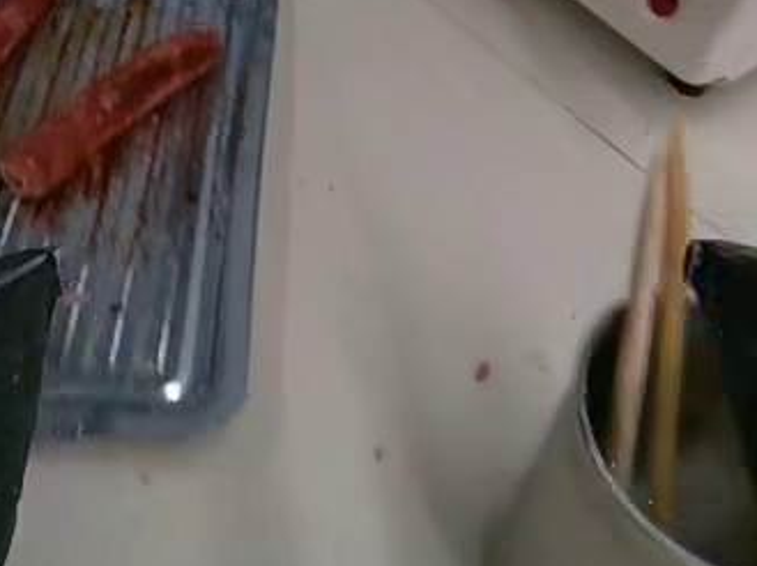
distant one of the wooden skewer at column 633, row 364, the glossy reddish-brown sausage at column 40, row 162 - The glossy reddish-brown sausage.
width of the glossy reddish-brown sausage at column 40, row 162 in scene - 19 millimeters.
